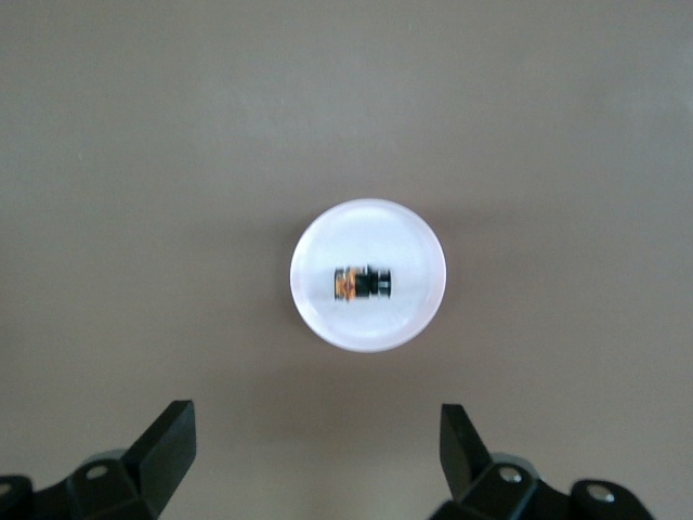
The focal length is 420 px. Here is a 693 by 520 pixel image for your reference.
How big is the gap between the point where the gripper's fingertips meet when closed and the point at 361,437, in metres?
0.437

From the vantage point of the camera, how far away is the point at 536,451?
1.880 feet

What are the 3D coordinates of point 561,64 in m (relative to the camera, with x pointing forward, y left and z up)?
(0.465, -0.238, 0.221)

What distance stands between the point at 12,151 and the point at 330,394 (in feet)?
1.551

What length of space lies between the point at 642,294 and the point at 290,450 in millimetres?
502

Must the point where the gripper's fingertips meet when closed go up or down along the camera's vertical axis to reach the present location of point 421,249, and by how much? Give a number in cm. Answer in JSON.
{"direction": "up", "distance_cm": 7.4}

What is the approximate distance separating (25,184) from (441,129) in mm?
483

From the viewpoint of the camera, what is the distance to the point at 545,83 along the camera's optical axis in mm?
469

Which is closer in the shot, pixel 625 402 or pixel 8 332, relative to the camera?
pixel 8 332

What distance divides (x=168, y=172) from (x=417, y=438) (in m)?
0.462

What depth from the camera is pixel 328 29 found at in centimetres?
45.1

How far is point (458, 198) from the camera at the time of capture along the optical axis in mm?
495

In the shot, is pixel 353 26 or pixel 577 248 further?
pixel 577 248

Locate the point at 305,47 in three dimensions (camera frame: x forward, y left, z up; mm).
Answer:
(454, 47, 234)

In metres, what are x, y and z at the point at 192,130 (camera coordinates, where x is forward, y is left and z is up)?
(0.470, 0.177, 0.148)

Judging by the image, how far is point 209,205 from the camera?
1.607 feet

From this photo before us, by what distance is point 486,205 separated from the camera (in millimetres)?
498

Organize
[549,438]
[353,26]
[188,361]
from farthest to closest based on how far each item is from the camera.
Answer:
[549,438], [188,361], [353,26]

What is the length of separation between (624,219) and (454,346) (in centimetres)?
25.8

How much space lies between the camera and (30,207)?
485 mm

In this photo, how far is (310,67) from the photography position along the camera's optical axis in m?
0.459

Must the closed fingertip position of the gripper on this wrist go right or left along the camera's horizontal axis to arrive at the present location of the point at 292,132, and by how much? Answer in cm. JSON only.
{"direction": "left", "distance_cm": 5.3}

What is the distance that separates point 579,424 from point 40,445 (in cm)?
72.6

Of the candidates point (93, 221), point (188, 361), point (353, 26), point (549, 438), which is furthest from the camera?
point (549, 438)

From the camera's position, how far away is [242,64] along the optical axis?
0.456 meters

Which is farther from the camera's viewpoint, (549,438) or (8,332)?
(549,438)

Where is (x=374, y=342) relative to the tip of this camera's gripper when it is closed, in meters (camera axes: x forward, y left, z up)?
(0.359, -0.042, -0.041)
